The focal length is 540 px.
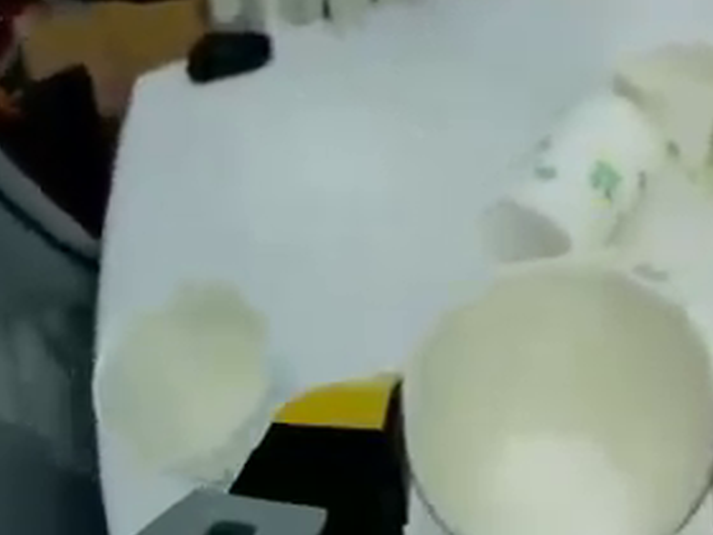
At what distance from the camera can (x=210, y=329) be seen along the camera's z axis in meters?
0.177

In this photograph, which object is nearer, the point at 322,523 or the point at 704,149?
the point at 322,523

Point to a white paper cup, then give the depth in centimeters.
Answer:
(564,457), 9.1 centimeters

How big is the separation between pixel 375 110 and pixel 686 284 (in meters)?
0.271

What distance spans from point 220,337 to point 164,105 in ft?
1.331

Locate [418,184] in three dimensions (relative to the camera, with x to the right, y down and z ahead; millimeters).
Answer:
(40, -53, 341)

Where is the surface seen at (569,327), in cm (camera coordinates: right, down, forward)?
(4.8, 1.5, 11.9)

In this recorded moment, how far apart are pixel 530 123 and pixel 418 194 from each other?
0.353 feet

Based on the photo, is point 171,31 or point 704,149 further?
point 171,31

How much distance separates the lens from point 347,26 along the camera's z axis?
22.24 inches

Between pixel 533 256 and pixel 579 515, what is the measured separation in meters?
0.190

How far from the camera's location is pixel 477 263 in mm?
284

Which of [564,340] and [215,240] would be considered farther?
[215,240]

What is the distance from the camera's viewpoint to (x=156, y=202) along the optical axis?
15.37 inches

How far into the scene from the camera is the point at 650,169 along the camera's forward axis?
0.245 metres

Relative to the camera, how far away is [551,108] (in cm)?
37.5

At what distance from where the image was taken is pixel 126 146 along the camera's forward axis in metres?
0.464

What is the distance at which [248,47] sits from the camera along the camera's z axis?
1.725 feet
